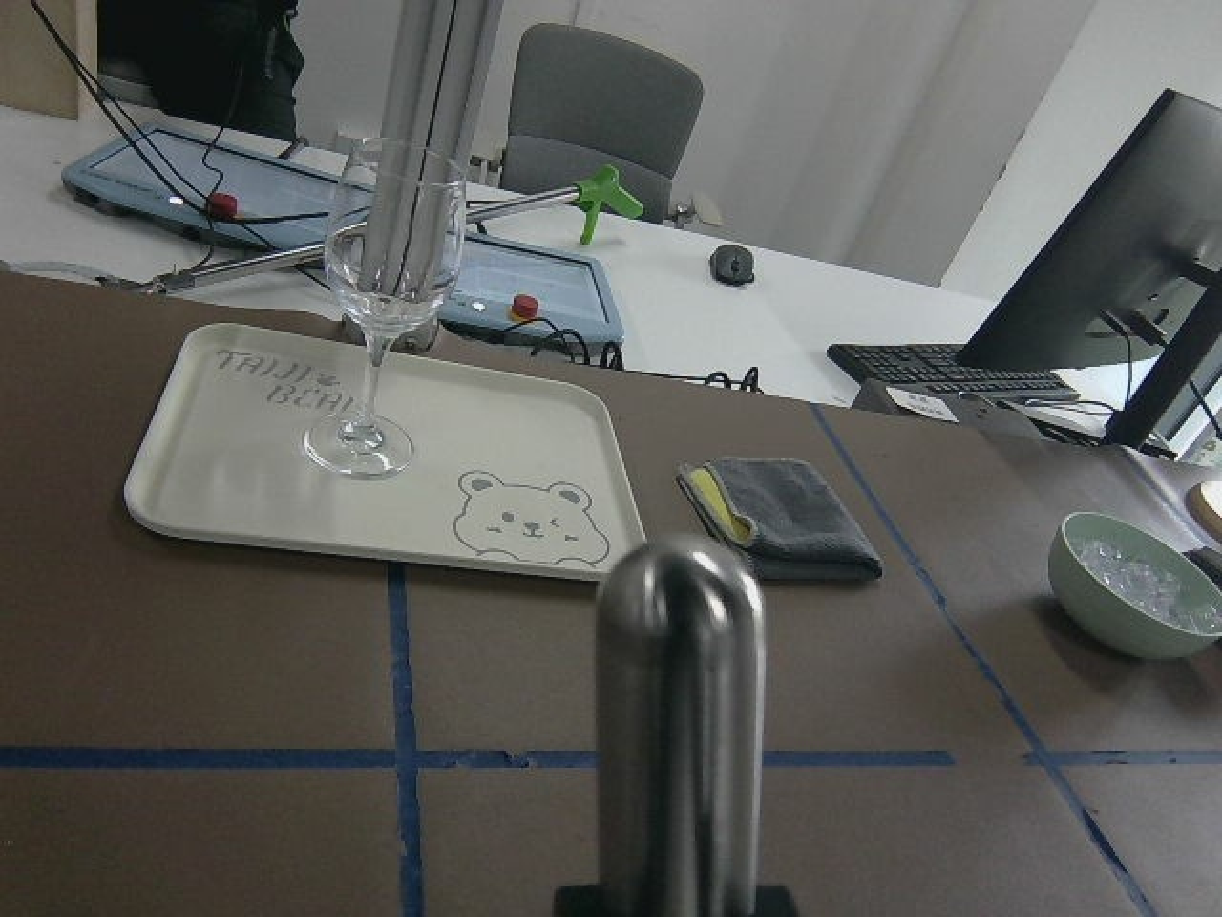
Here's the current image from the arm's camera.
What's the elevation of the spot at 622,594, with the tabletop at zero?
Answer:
293 mm
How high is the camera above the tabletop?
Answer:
362 mm
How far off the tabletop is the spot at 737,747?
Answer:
285 mm
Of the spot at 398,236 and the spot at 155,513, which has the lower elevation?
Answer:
the spot at 155,513
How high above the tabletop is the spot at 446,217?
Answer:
179 mm
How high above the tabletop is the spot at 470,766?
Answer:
0 mm
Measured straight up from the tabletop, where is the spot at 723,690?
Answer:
291 mm
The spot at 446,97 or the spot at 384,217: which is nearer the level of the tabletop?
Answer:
the spot at 384,217
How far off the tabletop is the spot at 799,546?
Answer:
20 mm
